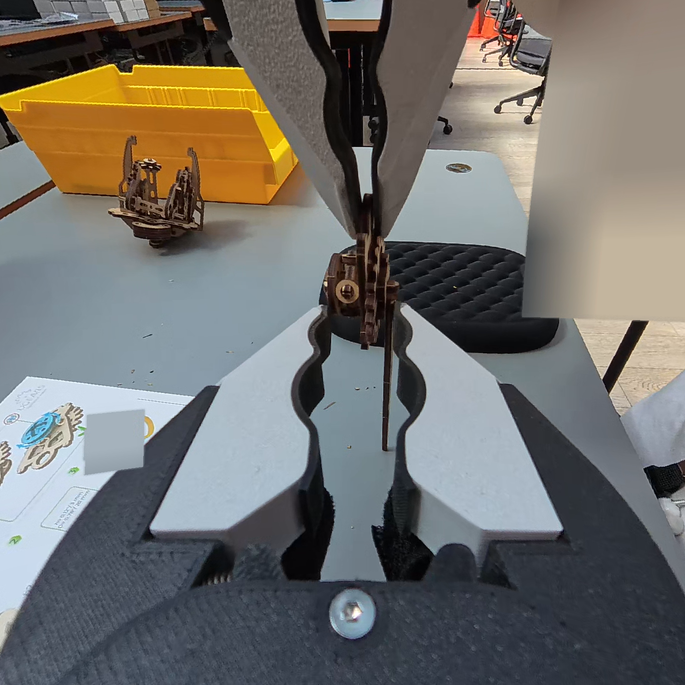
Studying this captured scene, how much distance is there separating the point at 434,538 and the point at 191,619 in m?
0.041

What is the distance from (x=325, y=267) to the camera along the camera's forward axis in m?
0.362

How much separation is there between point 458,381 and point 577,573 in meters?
0.046

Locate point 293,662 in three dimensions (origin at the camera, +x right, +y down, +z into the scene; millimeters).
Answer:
(-6, 38, 46)

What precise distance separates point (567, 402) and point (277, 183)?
367 millimetres

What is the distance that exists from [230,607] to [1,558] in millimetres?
206

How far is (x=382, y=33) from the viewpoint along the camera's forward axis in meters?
0.095

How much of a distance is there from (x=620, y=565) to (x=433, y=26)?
0.117m

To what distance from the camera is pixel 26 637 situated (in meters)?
0.054

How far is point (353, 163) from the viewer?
12.1 centimetres

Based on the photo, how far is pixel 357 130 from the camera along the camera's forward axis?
2194 mm

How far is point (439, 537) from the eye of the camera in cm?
6.8

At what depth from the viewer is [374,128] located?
9.590ft

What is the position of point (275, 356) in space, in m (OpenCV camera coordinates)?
(-0.017, 0.004, 0.106)

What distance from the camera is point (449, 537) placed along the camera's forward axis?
0.216ft

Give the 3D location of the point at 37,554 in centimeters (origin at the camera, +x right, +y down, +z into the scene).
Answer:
(-13.9, 9.8, 18.9)

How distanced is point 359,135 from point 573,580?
246.8 centimetres

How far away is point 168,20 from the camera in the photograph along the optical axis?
2.883 m
